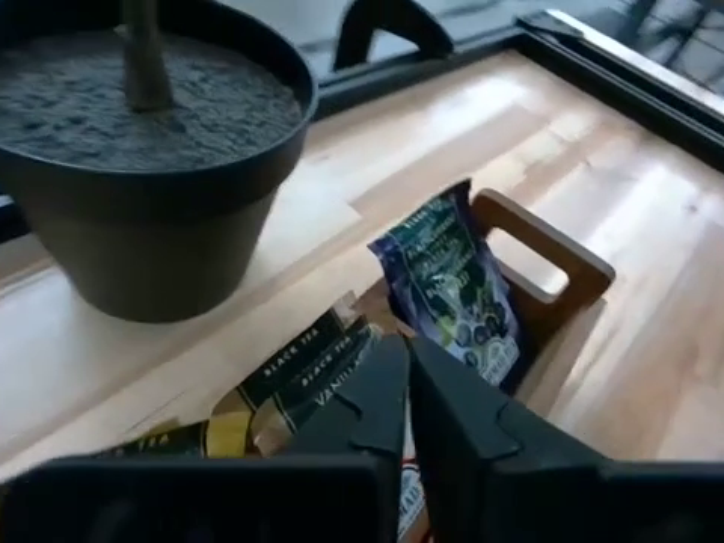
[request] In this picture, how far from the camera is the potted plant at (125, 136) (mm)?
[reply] 164 mm
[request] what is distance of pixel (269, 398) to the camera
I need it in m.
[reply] 0.144 m
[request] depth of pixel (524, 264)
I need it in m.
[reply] 0.293 m
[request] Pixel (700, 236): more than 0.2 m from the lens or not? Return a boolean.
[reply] true
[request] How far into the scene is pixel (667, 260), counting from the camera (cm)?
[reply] 32.8 cm
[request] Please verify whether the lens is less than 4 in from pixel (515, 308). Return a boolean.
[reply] false
